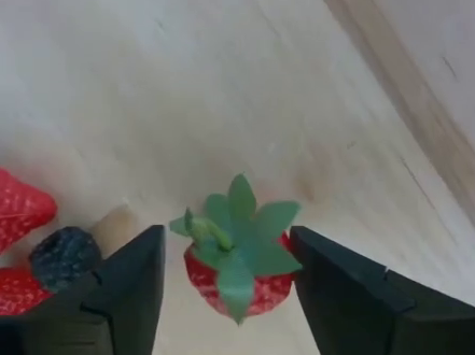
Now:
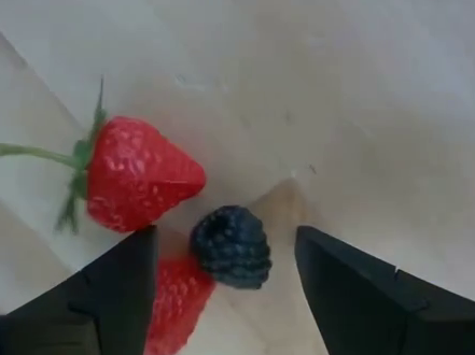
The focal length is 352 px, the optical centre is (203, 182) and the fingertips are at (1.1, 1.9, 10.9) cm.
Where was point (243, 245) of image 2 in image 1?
[67, 262]
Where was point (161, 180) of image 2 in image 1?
[3, 216]
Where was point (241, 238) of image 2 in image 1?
[65, 256]
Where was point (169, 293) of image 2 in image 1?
[15, 300]
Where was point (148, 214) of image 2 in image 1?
out of view
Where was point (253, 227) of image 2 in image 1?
[81, 246]
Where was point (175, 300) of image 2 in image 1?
[20, 307]
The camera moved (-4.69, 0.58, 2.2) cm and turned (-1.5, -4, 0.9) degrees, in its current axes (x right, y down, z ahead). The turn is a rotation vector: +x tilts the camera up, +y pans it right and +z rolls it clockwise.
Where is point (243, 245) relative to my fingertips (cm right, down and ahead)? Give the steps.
In image 1: (67, 262)
Lens distortion: small
Corrected for the turn = (67, 262) rotated by (1.5, 4, -0.9) degrees = (96, 252)
Parallax in x = 96 - 243 = -147 px
Pixels from centre = 96 - 203 = -107 px
Depth = (focal length * move right - pixels from centre * move ahead) / parallax = (352 * (-4.69) - (-107) * 2.2) / (-147) = (-1650.88 - (-235.4)) / (-147) = -1415.48 / (-147) = 9.6 cm
Right of the camera = (x - centre x) * depth / focal length = (243 - 203) * 9.6 / 352 = 1.1 cm
Down from the camera = (y - centre y) * depth / focal length = (245 - 182) * 9.6 / 352 = 1.7 cm
Offset = (right, down, depth) - fingertips = (1.1, 1.7, 9.6) - (1.1, 1.9, 10.9) = (0.0, -0.2, -1.3) cm
Is that point where the fingertips would close? yes
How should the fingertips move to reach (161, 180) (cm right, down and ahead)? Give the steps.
In image 1: (3, 216)
Lens distortion: small
Corrected for the turn = (3, 216) rotated by (1.5, 4, -0.9) degrees = (35, 208)
Parallax in x = 35 - 161 = -126 px
Pixels from centre = 35 - 203 = -168 px
Depth = (focal length * move right - pixels from centre * move ahead) / parallax = (352 * (-4.69) - (-168) * 2.2) / (-126) = (-1650.88 - (-369.6)) / (-126) = -1281.28 / (-126) = 10.2 cm
Right of the camera = (x - centre x) * depth / focal length = (161 - 203) * 10.2 / 352 = -1.2 cm
Down from the camera = (y - centre y) * depth / focal length = (180 - 182) * 10.2 / 352 = -0.1 cm
Offset = (right, down, depth) - fingertips = (-1.2, -0.1, 10.2) - (1.1, 1.9, 10.9) = (-2.3, -2.0, -0.7) cm
Is that point where the fingertips would close? no
